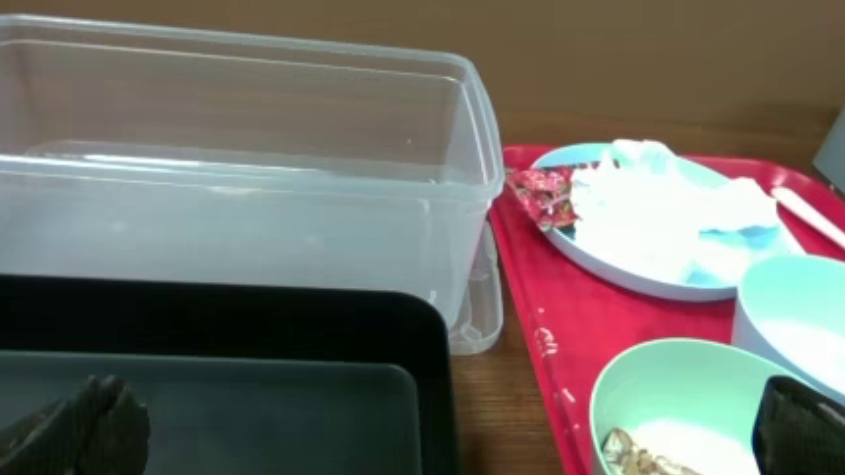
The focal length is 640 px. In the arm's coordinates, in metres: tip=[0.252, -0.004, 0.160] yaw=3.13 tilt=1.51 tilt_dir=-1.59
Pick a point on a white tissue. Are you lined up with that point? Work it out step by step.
White tissue: at (657, 203)
Spot straight below the gripper: below the picture
Gap right in the picture ≈ 0.173 m
Gap up in the picture ≈ 0.338 m
Picture right, in the arm's axes = (cos(yaw), sin(yaw)) = (cos(3.13), sin(3.13)) = (-1.000, 0.012)
Picture up, in the arm's axes = (-sin(yaw), cos(yaw)) = (-0.012, -1.000)
Move = gap right * picture right + gap up * picture up = 0.173 * (-1.000, 0.012) + 0.338 * (-0.012, -1.000) = (-0.177, -0.336) m
New position = tip + move = (0.252, -0.004) + (-0.177, -0.336) = (0.075, -0.340) m
Length of the move = sqrt((-0.177)^2 + (-0.336)^2) = 0.380 m
Lined up (within 0.02 m)? 0.380 >= 0.02, so no
